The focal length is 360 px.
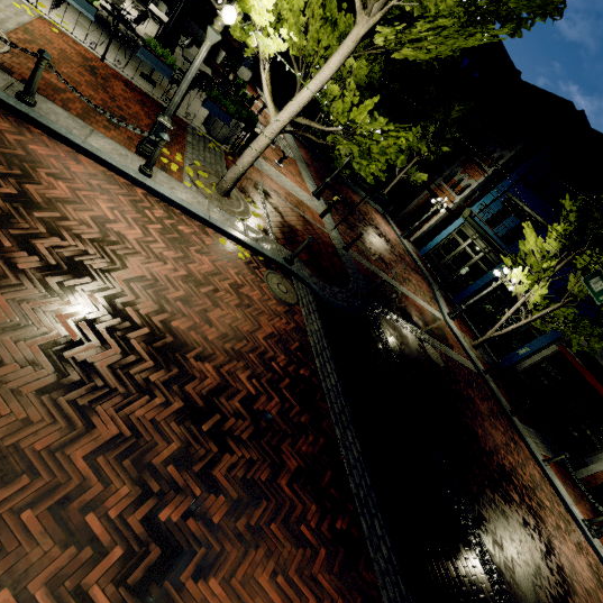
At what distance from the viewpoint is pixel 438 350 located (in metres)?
13.9

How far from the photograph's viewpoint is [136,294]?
487 cm

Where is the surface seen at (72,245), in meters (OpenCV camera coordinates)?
(-3.05, -0.74, 4.64)

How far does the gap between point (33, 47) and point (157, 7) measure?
994 centimetres

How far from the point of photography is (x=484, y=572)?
6420mm

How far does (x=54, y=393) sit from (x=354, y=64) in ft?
72.2

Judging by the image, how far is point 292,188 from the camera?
13.9 metres

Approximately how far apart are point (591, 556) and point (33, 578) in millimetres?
14648

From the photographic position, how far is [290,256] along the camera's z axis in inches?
347

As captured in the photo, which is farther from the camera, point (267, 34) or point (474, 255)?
point (474, 255)

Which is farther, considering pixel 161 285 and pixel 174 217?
pixel 174 217

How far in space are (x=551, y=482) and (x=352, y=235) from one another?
1179 centimetres

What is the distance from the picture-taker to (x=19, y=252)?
158 inches

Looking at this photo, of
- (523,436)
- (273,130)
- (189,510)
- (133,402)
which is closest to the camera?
(189,510)

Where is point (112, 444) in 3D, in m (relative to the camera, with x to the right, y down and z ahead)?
(-1.86, 1.40, 3.36)

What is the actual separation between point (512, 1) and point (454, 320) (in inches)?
575

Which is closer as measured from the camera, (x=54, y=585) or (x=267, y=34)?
(x=54, y=585)

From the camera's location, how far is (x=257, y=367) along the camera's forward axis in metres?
5.69

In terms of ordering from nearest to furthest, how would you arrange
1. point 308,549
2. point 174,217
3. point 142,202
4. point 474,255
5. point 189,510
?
1. point 189,510
2. point 308,549
3. point 142,202
4. point 174,217
5. point 474,255

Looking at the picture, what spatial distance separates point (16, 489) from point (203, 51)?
699cm

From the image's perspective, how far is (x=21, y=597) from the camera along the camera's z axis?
2283 mm

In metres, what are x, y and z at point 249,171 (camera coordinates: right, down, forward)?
(-1.69, -4.15, 11.63)

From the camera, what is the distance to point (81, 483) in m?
2.97
